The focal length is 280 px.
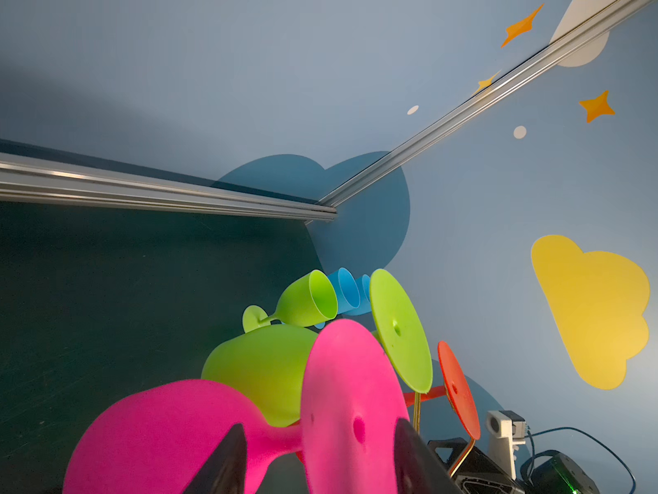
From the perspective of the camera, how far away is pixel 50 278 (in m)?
0.303

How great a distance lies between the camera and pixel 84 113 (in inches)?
10.78

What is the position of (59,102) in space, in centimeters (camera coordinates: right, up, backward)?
(-24.0, 12.0, -25.4)

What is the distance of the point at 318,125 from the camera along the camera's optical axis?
49.3cm

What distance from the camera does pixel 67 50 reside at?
0.223 metres

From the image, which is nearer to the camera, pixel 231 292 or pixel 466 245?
pixel 231 292

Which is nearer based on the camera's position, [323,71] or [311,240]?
[323,71]

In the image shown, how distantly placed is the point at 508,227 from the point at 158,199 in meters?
0.741

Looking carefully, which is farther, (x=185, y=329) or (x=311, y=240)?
(x=311, y=240)

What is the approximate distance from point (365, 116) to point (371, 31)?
0.182 m

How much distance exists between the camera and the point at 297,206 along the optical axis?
703 mm

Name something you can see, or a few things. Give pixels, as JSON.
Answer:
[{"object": "pink wine glass", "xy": [170, 427]}]

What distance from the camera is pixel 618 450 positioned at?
62.8cm

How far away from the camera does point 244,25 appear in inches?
10.81

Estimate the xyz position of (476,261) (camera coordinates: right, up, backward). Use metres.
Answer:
(0.380, -0.040, -0.731)

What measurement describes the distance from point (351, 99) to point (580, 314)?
0.678m

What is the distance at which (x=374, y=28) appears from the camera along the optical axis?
13.97 inches

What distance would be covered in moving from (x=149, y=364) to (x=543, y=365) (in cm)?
84.8
